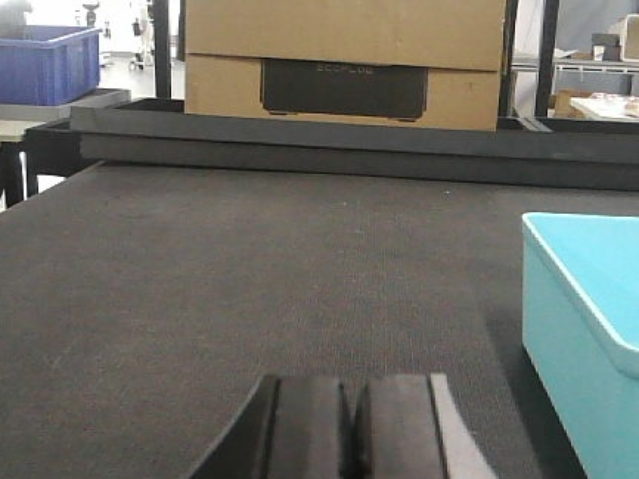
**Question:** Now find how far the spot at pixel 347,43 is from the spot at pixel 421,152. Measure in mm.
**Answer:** Roughly 194 millimeters

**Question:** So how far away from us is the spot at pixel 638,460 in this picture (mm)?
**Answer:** Roughly 344 millimeters

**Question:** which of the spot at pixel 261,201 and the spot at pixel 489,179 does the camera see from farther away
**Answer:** The spot at pixel 489,179

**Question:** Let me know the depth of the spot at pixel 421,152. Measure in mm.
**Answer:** Roughly 1062 millimeters

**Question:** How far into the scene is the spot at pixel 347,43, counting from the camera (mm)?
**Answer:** Roughly 1064 millimeters

